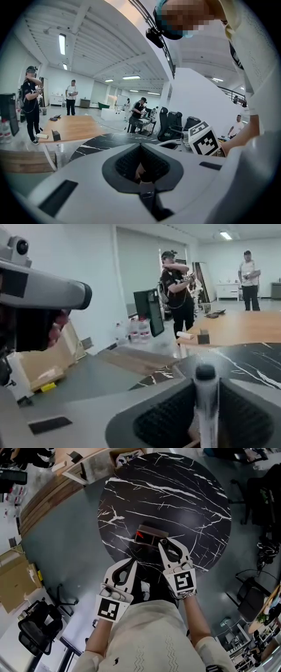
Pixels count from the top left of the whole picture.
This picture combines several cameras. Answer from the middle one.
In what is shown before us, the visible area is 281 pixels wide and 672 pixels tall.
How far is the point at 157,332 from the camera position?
3574 millimetres

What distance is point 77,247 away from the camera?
8.152 feet

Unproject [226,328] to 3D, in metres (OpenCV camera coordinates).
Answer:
(0.843, -0.057, 1.262)

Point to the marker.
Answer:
(205, 416)

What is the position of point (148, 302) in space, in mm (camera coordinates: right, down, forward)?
(156, -742, 3226)

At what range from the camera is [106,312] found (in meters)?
3.23

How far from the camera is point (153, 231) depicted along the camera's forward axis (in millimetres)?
3495

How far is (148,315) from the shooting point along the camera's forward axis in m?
3.36

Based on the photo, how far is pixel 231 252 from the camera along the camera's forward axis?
159.76 inches

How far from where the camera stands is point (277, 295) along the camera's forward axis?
362.4 cm

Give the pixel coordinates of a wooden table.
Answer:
[245,328]

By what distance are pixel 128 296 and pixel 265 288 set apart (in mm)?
5140

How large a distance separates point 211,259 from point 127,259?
3.46 meters

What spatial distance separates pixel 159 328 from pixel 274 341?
2867mm

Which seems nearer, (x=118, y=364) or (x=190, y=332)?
(x=190, y=332)

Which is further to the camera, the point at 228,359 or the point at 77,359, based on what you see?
the point at 77,359

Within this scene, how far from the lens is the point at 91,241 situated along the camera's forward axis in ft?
8.62

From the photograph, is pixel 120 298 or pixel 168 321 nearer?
pixel 120 298

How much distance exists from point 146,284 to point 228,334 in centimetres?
326.4
